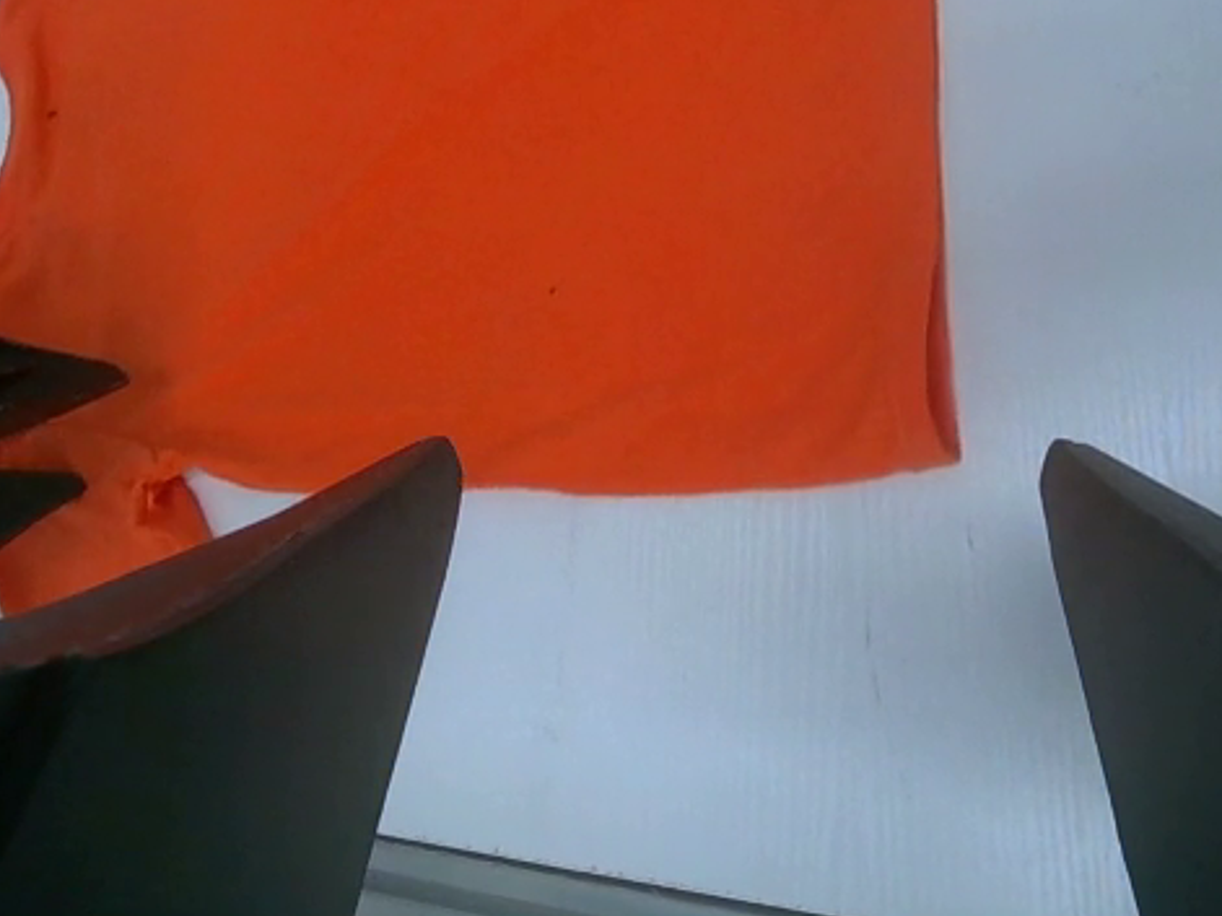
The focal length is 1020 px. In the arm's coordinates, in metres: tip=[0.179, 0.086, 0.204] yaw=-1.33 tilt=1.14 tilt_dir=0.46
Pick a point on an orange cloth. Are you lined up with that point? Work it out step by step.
Orange cloth: pixel (468, 60)
Going straight down, the gripper lands at: (1015, 517)
Gap right in the picture: about -0.235 m
Gap up in the picture: about 0.210 m
Picture right, in the arm's axes = (cos(yaw), sin(yaw)) = (cos(-1.33), sin(-1.33)) = (0.238, -0.971)
Picture up, in the arm's axes = (-sin(yaw), cos(yaw)) = (0.971, 0.238)
Move = gap right * picture right + gap up * picture up = -0.235 * (0.238, -0.971) + 0.210 * (0.971, 0.238) = (0.148, 0.278) m
Goal = tip + move = (0.179, 0.086) + (0.148, 0.278) = (0.327, 0.364) m
Distance to move = sqrt(0.148^2 + 0.278^2) = 0.315 m
Lined up (within 0.02 m)? 0.315 >= 0.02, so no
